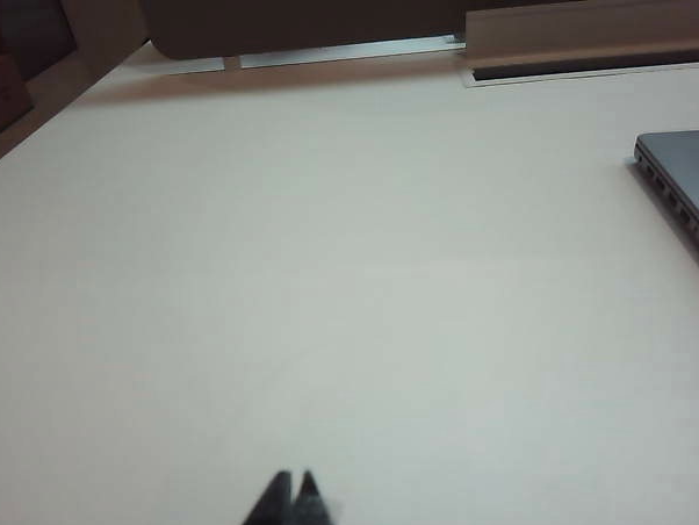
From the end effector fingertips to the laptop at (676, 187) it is 35.6 cm.
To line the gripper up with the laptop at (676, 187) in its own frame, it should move 22.4 cm to the right and 3.7 cm down.
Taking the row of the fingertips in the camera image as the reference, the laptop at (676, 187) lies above it.
